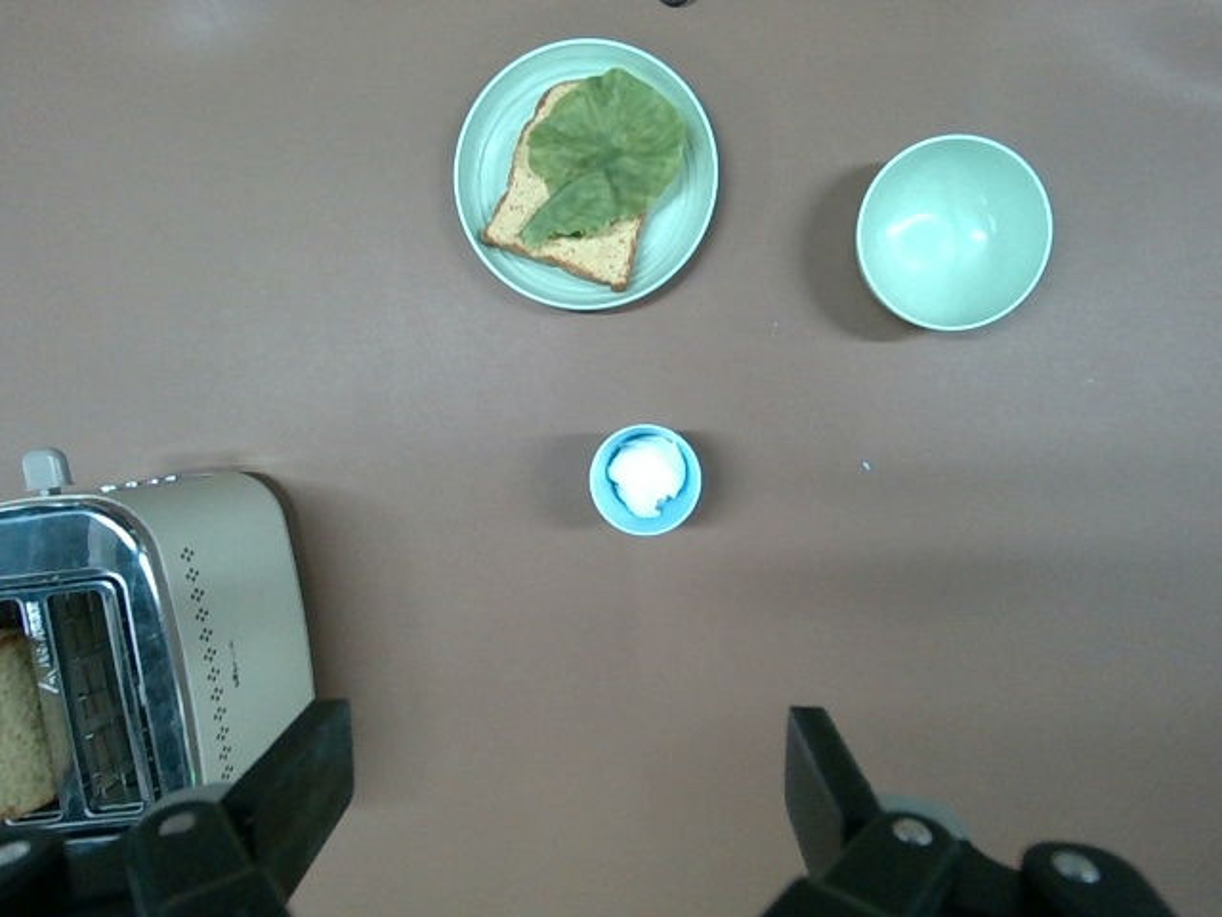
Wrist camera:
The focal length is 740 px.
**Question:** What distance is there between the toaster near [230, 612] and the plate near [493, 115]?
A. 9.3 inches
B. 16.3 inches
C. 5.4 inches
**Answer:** B. 16.3 inches

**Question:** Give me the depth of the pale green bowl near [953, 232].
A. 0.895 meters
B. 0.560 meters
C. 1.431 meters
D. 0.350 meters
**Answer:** B. 0.560 meters

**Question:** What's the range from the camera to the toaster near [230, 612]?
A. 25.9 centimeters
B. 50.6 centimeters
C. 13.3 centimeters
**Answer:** B. 50.6 centimeters

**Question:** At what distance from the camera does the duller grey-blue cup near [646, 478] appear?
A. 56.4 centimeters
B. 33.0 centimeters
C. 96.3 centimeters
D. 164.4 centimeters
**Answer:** A. 56.4 centimeters

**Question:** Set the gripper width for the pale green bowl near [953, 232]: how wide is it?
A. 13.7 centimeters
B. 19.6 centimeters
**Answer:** A. 13.7 centimeters

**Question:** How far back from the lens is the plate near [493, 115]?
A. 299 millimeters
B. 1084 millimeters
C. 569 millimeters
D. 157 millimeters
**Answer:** C. 569 millimeters

